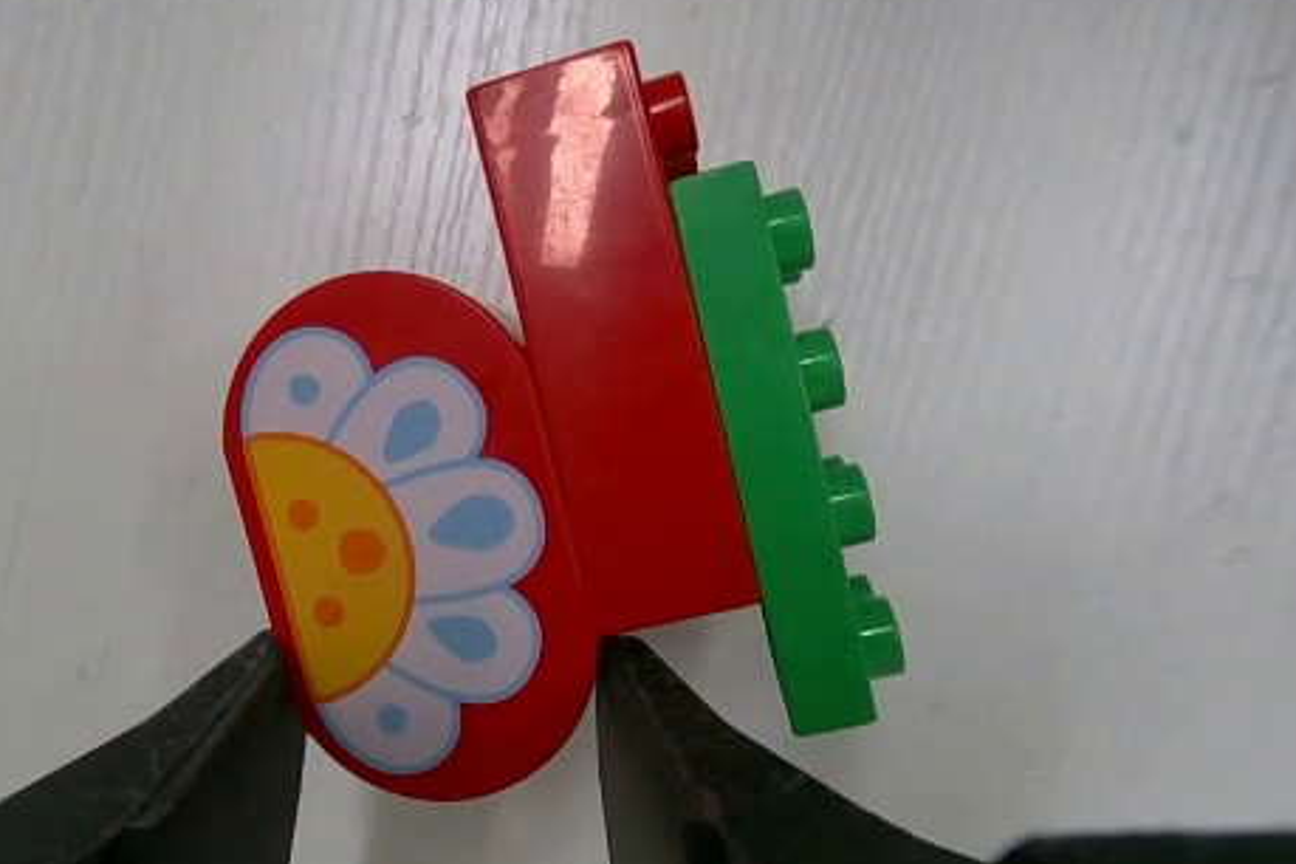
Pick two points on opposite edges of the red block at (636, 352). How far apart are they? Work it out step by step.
True span ~ 6.4 cm
Endpoints: (568, 57), (697, 613)
Span in pixels = sqrt((697 - 568)**2 + (613 - 57)**2) = 571 px
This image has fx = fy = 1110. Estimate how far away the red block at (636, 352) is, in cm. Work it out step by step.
Depth = focal length * true span / span in pixels = 1110 * 6.4 / 571 = 12.4 cm
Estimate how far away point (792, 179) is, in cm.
17.3
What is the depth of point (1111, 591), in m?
0.174
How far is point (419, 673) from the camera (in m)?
0.133
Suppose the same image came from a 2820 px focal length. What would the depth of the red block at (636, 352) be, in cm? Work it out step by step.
Depth = focal length * true span / span in pixels = 2820 * 6.4 / 571 = 31.6 cm
